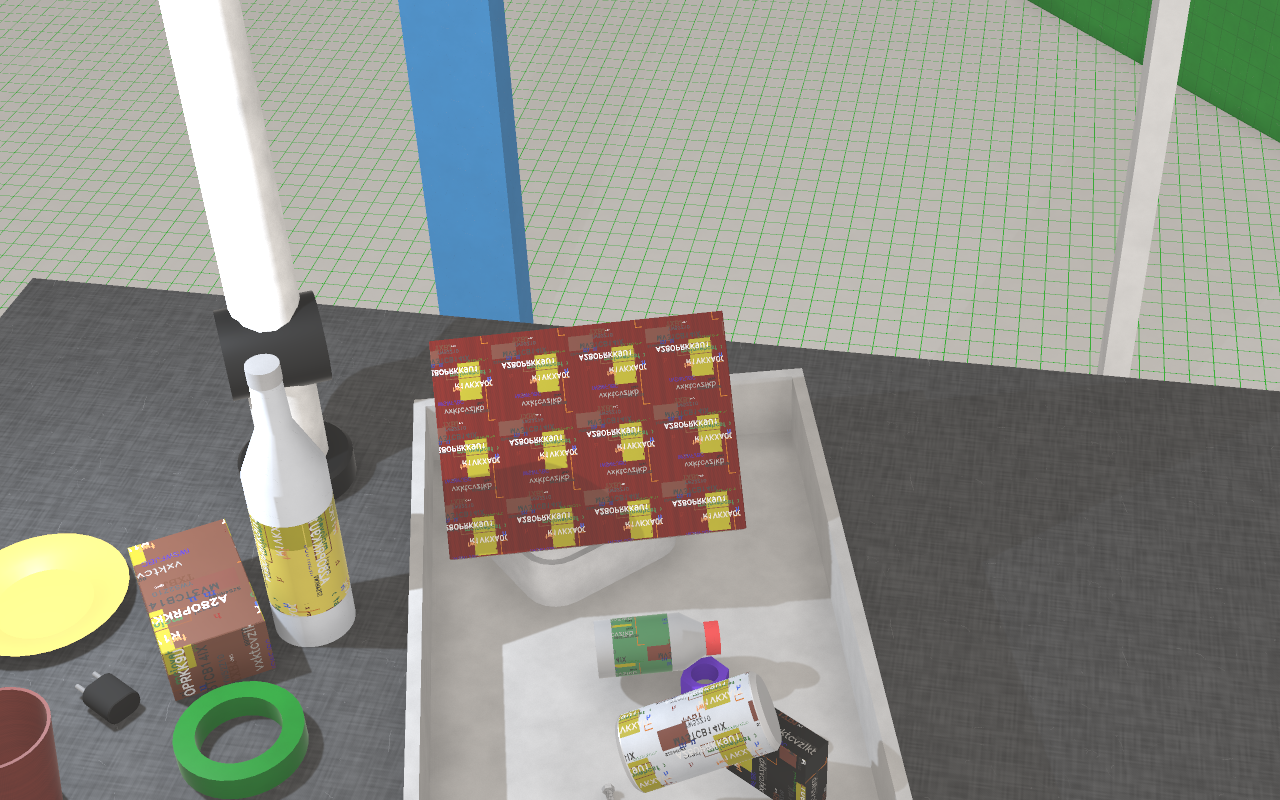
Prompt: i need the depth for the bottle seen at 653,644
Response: 5.1 feet.

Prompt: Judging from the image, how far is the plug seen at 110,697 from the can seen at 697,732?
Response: 1.8 feet.

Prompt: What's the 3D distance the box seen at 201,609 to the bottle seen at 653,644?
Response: 1.4 feet.

